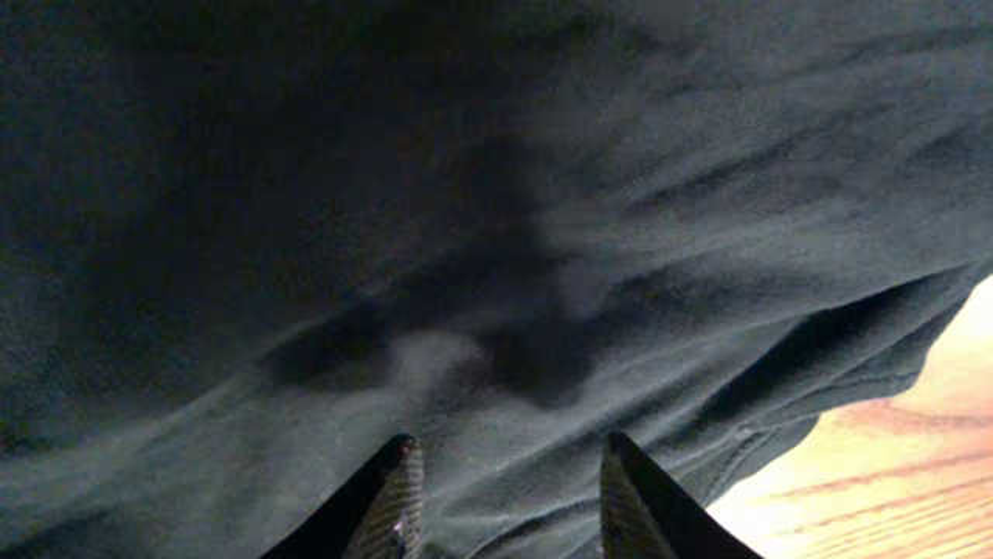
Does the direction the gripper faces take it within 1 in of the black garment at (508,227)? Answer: no
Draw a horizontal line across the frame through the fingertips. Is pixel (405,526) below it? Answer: yes
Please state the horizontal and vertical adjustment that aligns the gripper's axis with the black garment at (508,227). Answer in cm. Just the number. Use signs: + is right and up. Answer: [0.2, 3.6]
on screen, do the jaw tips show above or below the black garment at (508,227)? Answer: below
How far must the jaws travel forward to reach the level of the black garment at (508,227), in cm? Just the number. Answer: 2.7
